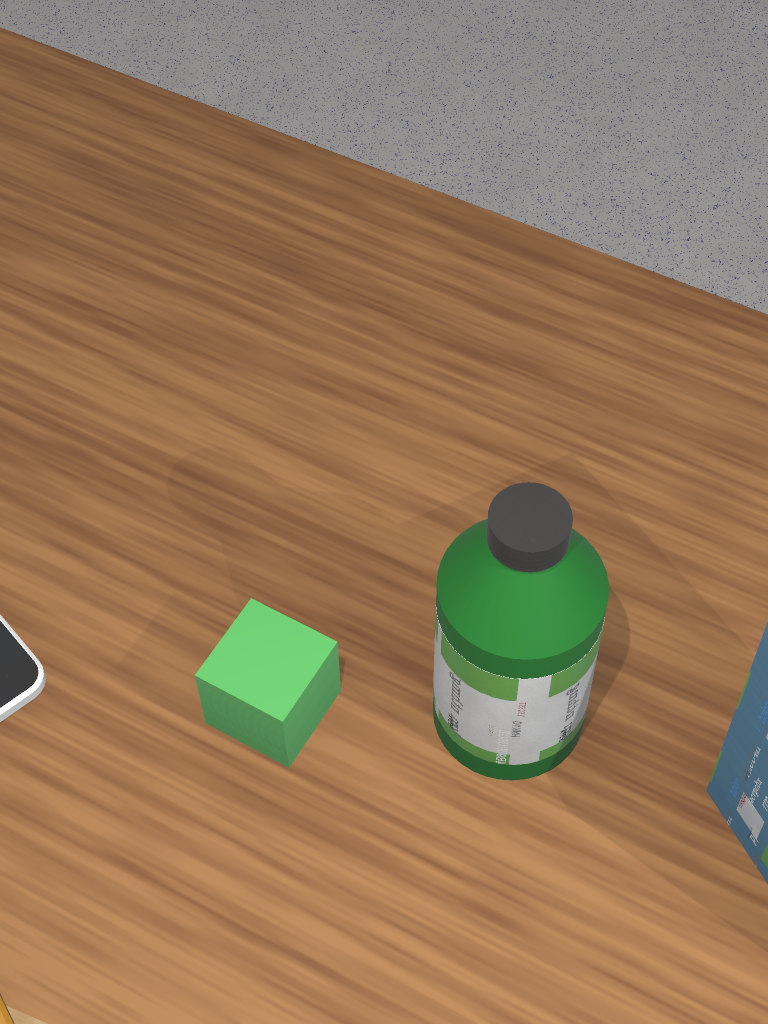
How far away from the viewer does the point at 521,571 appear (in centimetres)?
57.0

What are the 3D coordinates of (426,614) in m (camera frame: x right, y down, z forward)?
(0.019, 0.046, 0.717)

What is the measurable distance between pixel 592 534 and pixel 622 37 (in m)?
1.73

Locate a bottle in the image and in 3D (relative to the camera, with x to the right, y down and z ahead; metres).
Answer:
[517, 635], at (0.048, 0.045, 0.583)

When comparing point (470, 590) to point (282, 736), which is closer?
point (470, 590)

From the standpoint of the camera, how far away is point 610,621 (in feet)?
2.34

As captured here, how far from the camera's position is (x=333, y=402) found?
2.577 ft

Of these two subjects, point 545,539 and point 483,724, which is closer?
point 545,539

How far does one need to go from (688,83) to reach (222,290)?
5.207 feet

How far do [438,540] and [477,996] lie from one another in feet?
0.69

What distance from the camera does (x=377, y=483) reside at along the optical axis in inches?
29.83

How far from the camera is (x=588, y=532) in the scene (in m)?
0.74

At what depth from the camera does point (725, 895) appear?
64.1cm

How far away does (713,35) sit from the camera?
230.8cm

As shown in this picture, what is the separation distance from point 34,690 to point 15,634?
3.0cm

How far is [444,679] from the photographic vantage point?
635mm

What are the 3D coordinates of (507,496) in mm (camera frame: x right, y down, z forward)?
(44, -6, 572)

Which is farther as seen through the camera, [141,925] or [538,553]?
[141,925]
